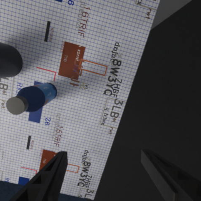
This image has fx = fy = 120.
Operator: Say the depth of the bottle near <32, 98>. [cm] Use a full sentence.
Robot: Along the camera's viewing axis, the bottle near <32, 98> is 21.8 centimetres out.
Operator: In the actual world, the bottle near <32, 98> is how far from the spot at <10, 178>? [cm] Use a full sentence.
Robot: distance from the bottle near <32, 98> to the spot at <10, 178> is roughly 37.0 centimetres
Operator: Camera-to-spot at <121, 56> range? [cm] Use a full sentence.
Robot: Along the camera's viewing axis, the spot at <121, 56> is 33.8 centimetres out.
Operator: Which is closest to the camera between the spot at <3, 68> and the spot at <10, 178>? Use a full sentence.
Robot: Between the spot at <10, 178> and the spot at <3, 68>, the nearer to the camera turns out to be the spot at <3, 68>.
